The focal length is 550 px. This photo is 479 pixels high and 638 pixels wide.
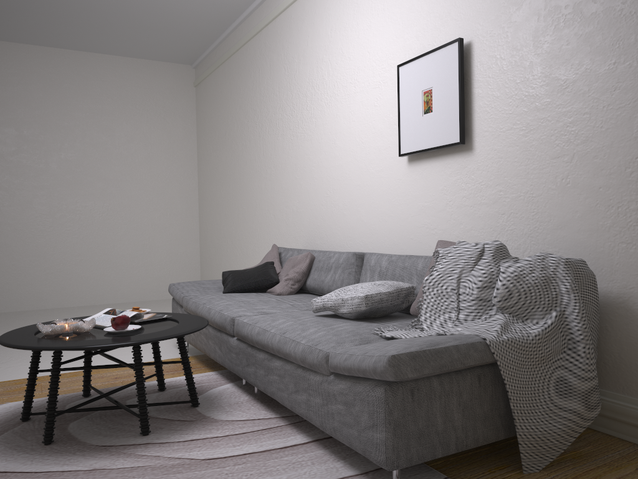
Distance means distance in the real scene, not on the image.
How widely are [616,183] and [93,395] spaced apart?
283 centimetres

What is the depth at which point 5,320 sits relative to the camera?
19.5 feet

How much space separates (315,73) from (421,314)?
280cm

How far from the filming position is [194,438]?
2372 mm

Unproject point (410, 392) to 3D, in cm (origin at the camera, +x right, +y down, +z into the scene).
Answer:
(23, 50, 182)

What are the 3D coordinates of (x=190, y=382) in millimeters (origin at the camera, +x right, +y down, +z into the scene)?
(-759, 714, 2780)

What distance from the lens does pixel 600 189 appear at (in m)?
2.36

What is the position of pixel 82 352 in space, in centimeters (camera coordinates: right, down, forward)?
(-199, 86, 424)

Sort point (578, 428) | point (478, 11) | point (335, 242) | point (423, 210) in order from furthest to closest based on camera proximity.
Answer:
point (335, 242) > point (423, 210) > point (478, 11) > point (578, 428)

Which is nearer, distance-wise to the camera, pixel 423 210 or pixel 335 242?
pixel 423 210

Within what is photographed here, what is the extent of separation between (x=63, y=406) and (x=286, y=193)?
2.79 m

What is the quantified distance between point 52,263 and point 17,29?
2724mm

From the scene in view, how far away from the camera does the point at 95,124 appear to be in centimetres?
705

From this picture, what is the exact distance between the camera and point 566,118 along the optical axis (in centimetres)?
250

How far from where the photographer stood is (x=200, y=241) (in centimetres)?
767

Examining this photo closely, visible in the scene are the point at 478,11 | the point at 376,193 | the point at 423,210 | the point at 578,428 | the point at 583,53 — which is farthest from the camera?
the point at 376,193

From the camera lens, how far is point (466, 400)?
76.9 inches

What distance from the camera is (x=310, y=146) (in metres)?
4.70

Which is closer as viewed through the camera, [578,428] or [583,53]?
[578,428]

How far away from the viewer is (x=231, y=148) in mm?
6455

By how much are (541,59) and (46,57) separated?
20.8ft

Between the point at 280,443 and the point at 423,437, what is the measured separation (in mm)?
716

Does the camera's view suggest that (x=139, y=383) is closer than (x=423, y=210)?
Yes
